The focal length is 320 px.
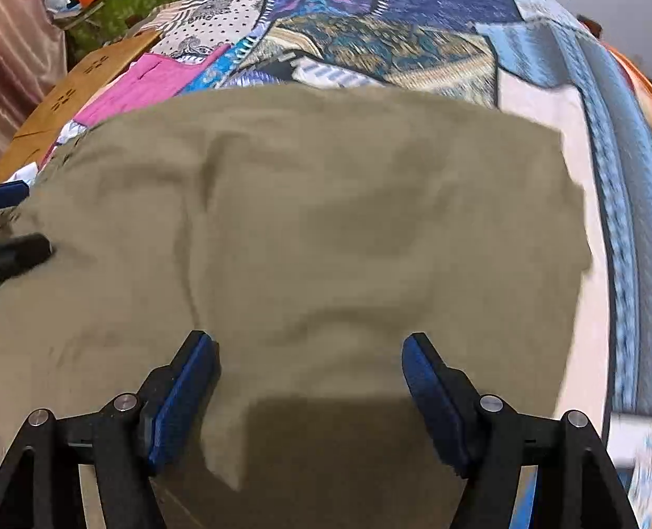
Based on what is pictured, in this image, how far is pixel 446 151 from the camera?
16.5cm

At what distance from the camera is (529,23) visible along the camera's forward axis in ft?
0.819

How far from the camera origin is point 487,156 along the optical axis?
0.551 ft

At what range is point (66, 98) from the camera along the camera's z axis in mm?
479

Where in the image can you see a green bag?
(122, 0)

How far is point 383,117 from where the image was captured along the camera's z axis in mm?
169

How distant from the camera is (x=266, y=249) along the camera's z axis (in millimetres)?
129

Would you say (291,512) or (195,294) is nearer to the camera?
(291,512)

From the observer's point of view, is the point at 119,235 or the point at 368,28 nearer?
the point at 119,235

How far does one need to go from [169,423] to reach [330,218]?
0.320 ft

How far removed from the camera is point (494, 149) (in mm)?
172

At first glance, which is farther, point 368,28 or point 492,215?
point 368,28

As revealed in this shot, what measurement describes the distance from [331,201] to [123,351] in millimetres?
109

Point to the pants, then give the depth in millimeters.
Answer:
[316,236], 131 millimeters

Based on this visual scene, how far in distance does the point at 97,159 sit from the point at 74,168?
2.4 cm

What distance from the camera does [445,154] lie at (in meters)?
0.163

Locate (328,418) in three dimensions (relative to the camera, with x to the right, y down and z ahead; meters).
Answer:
(0.001, 0.053, 0.103)

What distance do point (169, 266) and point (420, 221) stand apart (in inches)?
4.33

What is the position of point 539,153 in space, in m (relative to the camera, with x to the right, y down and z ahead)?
(0.143, -0.072, 0.172)
